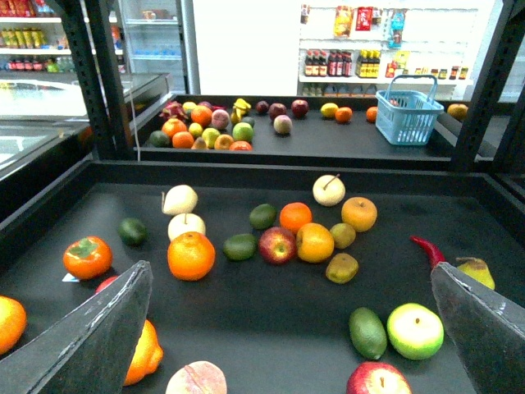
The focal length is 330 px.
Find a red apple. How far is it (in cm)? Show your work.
Location: (278, 245)
Endpoints: (277, 226), (277, 264)
Size in pixels = 264 - 226 = 38 px
Physical size ≈ 7.9 cm
Distance from the camera = focal length · physical size / size in pixels = 330 · 7.9 / 38 = 68.6 cm
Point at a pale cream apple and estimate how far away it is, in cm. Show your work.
Location: (186, 226)
Endpoints: (167, 229), (203, 221)
Size in pixels = √((203 - 167)² + (229 - 221)²) = 37 px
Physical size ≈ 8.2 cm
Distance from the camera = focal length · physical size / size in pixels = 330 · 8.2 / 37 = 73.1 cm
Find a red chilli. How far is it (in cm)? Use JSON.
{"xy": [431, 250], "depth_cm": 71.7}
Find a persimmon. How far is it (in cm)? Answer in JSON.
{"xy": [87, 257], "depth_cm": 62.7}
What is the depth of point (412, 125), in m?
1.347
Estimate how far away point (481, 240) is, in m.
0.779
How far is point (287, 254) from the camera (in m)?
0.682
